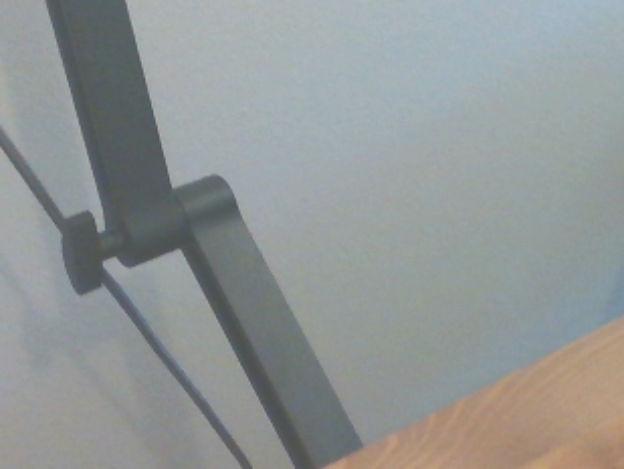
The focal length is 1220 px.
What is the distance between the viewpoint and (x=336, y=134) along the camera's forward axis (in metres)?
0.777

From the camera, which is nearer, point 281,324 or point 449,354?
point 281,324

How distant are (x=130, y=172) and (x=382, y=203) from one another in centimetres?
34.8

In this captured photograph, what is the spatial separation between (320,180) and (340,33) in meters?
0.098

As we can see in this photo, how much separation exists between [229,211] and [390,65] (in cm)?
28.1

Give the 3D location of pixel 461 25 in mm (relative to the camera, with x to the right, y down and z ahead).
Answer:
(98, -137, 801)

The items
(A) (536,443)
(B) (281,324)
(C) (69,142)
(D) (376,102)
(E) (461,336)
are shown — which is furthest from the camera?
(E) (461,336)

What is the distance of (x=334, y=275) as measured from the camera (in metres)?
0.836

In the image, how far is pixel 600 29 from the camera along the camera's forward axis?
2.907 feet

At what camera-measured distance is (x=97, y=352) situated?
742 millimetres

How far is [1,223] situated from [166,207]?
18.3cm

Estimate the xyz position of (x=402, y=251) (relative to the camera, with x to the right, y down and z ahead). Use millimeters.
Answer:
(64, 12, 864)

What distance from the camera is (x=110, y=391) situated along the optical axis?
2.494 feet

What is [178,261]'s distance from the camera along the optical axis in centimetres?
74.0

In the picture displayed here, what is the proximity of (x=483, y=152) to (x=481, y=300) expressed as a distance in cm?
13.3

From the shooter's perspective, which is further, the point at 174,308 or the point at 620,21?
the point at 620,21

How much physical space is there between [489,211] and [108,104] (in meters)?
0.461

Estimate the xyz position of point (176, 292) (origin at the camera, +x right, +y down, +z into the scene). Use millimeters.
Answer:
(-82, 35, 750)

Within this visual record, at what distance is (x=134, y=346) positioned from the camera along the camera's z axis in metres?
0.756

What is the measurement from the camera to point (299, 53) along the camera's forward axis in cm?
73.3

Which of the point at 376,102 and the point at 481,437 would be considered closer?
the point at 481,437

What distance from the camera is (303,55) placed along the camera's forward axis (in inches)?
28.91

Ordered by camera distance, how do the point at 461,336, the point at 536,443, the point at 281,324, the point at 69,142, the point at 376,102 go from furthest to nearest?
the point at 461,336, the point at 376,102, the point at 69,142, the point at 281,324, the point at 536,443
